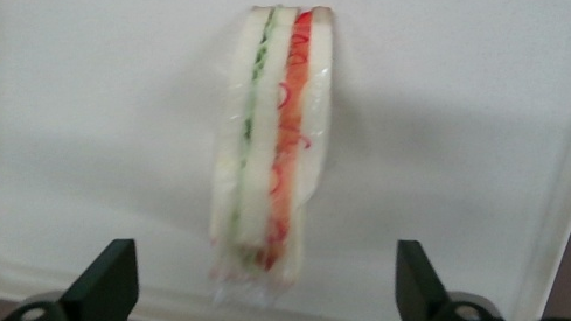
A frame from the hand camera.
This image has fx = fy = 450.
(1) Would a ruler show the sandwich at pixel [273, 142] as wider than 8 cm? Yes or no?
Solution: No.
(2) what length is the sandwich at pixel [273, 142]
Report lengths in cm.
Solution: I'd put the sandwich at pixel [273, 142] at 14.7 cm.
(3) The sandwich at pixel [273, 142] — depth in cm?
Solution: Roughly 21.3 cm from the viewpoint.
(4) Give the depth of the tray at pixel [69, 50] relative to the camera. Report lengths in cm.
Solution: Roughly 26.7 cm from the viewpoint.
